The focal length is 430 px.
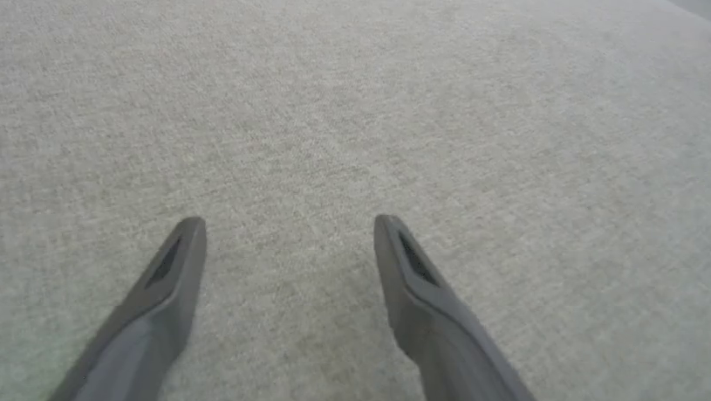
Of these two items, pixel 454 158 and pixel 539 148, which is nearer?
pixel 454 158

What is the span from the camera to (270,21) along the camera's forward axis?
0.965ft

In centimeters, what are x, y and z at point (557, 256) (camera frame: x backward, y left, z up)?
(-18.4, -7.8, -2.2)

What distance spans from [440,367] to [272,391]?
0.153 feet

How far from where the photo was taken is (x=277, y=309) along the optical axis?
0.133m

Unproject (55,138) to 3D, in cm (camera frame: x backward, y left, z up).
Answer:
(-16.1, 12.6, 2.7)

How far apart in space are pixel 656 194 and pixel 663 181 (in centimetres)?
1.7

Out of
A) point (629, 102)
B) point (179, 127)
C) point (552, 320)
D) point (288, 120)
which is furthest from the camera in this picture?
point (629, 102)

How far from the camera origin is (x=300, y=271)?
5.74 inches

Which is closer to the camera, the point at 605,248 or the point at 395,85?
the point at 605,248

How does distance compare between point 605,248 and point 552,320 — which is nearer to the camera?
point 552,320

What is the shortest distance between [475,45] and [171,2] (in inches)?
8.93

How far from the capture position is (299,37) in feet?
0.931

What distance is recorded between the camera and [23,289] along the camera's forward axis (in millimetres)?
113

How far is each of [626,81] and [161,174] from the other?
0.342 m

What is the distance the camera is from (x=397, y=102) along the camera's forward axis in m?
0.246

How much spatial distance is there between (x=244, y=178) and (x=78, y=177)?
65 mm

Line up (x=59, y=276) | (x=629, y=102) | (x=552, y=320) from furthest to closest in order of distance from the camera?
(x=629, y=102), (x=552, y=320), (x=59, y=276)

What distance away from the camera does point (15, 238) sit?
0.124 meters

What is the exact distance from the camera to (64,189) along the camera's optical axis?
0.144 metres

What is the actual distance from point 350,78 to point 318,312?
0.162m

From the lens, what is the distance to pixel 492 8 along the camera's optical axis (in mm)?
419

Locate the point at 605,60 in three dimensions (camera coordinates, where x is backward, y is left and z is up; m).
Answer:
(-0.375, -0.196, 0.111)
